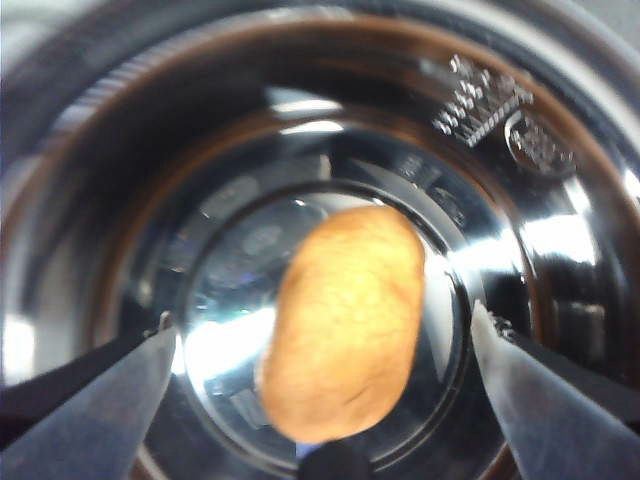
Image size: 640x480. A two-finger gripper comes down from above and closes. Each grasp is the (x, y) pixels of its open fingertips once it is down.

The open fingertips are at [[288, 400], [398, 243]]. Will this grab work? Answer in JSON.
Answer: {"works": false, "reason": "too_narrow"}

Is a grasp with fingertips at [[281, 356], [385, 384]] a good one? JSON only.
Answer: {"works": false, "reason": "too_narrow"}

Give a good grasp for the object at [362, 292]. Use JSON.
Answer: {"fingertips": [[252, 301], [440, 338]]}

